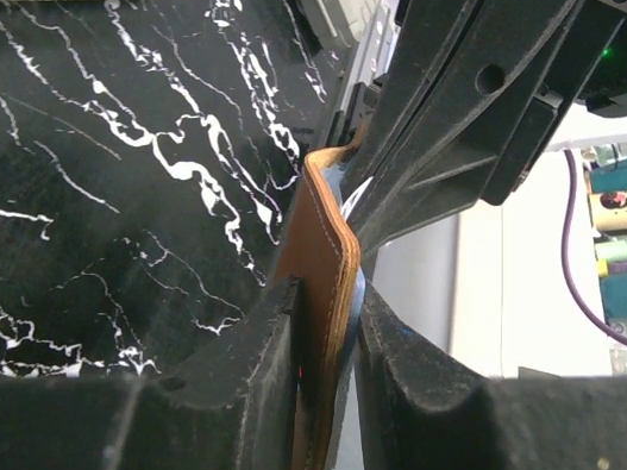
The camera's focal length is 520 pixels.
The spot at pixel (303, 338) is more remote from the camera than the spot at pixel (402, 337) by 3.1 centimeters.
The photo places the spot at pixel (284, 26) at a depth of 46.1 centimeters.
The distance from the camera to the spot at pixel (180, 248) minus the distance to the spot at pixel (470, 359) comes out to -41.2 centimeters.
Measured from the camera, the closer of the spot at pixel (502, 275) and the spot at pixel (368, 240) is the spot at pixel (368, 240).
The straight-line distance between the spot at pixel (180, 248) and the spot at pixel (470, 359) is 54.0 centimeters.
